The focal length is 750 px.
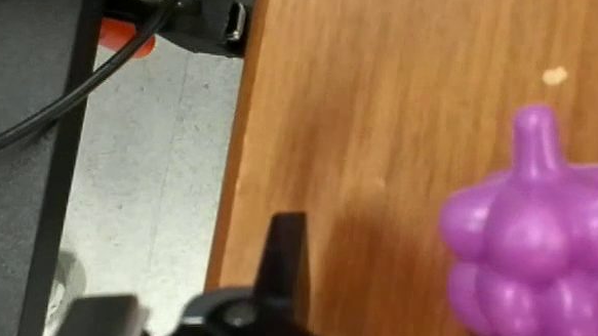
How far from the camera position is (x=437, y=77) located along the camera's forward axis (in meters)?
0.179

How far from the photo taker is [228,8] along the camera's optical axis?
290 mm

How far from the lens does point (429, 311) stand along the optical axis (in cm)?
17.7

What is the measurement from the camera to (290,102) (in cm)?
18.7

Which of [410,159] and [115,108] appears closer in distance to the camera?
[410,159]

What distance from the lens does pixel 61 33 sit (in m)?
0.254

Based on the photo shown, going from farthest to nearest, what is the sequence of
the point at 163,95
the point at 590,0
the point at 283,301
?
1. the point at 163,95
2. the point at 590,0
3. the point at 283,301

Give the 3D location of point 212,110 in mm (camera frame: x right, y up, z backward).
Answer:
(-102, 70, -923)

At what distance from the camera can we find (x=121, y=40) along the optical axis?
0.940 feet

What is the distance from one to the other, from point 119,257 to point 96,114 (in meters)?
0.179

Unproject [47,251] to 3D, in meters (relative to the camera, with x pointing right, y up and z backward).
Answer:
(-0.082, -0.028, -0.260)

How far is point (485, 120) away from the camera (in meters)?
0.176

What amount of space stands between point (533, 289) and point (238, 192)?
0.264ft

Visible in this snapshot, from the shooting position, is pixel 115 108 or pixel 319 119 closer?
pixel 319 119

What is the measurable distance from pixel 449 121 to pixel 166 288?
79.0 centimetres

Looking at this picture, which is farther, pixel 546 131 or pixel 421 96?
pixel 421 96

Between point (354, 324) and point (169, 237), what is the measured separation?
2.521 feet

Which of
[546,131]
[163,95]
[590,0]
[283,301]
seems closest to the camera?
[283,301]

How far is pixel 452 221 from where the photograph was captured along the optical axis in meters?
0.146

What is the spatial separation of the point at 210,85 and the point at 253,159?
2.455 feet

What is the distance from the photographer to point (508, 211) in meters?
0.138

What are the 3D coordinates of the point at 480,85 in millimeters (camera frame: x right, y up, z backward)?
(43, 20, -176)

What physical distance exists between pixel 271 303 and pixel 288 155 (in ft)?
0.227
